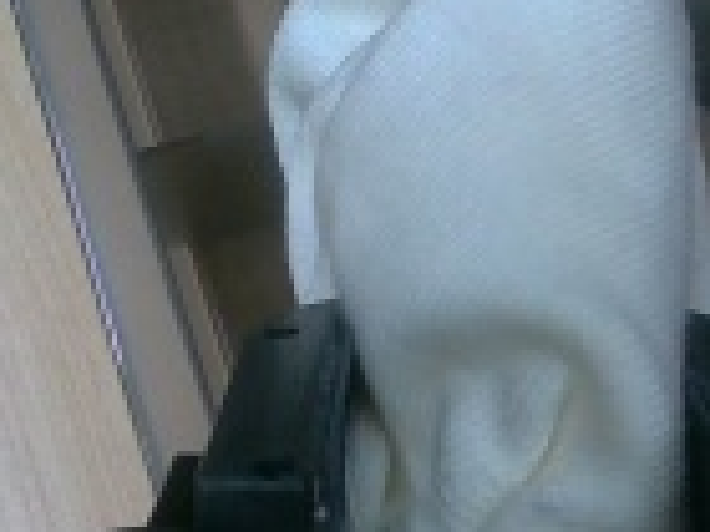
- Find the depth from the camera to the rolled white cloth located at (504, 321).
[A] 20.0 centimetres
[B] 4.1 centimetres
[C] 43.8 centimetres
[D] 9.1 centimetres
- [D] 9.1 centimetres
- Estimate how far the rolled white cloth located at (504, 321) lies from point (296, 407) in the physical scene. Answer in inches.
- 0.7 inches
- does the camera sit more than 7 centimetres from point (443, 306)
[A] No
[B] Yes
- [B] Yes
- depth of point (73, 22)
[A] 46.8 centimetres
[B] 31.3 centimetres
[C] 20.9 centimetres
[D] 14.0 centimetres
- [D] 14.0 centimetres
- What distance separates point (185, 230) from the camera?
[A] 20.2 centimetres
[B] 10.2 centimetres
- [A] 20.2 centimetres
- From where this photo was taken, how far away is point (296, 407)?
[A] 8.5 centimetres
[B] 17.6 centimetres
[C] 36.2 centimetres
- [A] 8.5 centimetres
